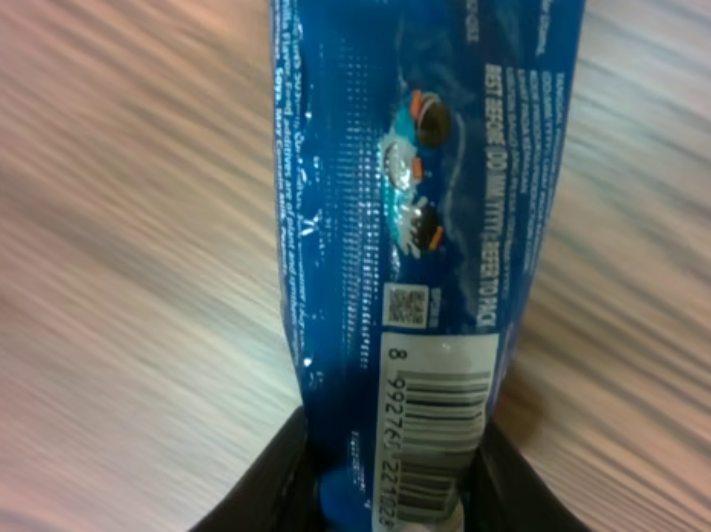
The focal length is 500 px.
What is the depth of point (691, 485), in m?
0.117
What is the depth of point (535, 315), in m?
0.112
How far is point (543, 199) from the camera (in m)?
0.072
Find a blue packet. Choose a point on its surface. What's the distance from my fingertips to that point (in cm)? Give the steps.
Where the fingertips would meet: at (390, 436), depth ≈ 9.5 cm
Blue packet: at (424, 64), depth ≈ 6.2 cm
Ahead = object depth - fingertip depth = 6.2 - 9.5 = -3.3 cm
Right of the fingertips ≈ 0.4 cm
Down from the fingertips ≈ -5.9 cm
Straight-line distance = √(ahead² + right² + down²) = √((-3.3)² + 0.4² + (-5.9)²) = 6.8 cm
